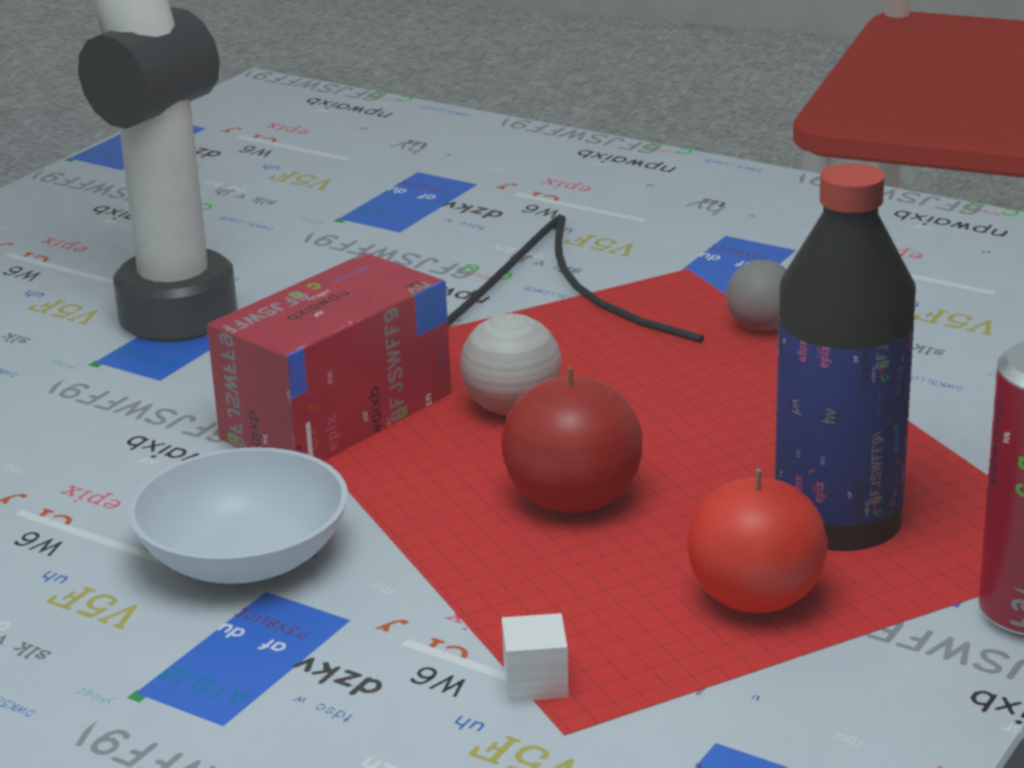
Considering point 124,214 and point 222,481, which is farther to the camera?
point 124,214

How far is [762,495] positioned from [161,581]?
0.301 m

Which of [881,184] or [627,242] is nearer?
[881,184]

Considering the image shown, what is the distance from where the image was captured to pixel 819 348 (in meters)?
1.016

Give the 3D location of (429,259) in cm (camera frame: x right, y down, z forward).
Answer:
(-5.4, -8.2, 139.9)

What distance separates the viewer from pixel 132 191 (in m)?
1.276

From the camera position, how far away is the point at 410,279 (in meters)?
1.196

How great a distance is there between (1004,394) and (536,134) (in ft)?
2.320

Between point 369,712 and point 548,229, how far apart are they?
538 millimetres

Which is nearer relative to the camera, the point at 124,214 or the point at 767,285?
the point at 767,285

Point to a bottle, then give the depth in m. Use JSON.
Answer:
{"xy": [846, 364], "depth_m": 1.015}

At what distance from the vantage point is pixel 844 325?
1006 millimetres

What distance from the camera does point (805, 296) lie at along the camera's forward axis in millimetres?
1013

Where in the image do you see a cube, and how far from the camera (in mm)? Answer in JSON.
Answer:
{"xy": [535, 657], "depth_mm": 950}

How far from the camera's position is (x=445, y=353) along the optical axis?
3.978ft

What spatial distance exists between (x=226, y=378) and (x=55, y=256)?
1.029ft

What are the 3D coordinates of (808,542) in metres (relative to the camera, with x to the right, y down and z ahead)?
(0.137, 0.073, 0.989)

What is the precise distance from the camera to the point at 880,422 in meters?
1.033

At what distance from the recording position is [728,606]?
3.316ft
